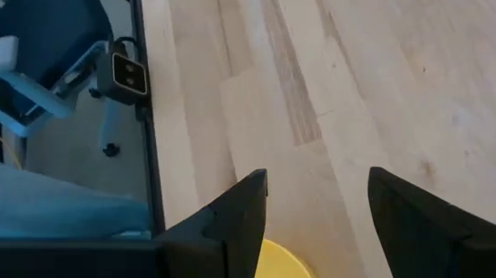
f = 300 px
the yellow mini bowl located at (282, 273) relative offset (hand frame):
Left by 14 millimeters, then down by 147 millimeters, then forward by 97 millimeters
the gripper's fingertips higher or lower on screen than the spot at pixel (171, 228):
Higher
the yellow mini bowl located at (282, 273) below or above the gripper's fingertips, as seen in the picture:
Below
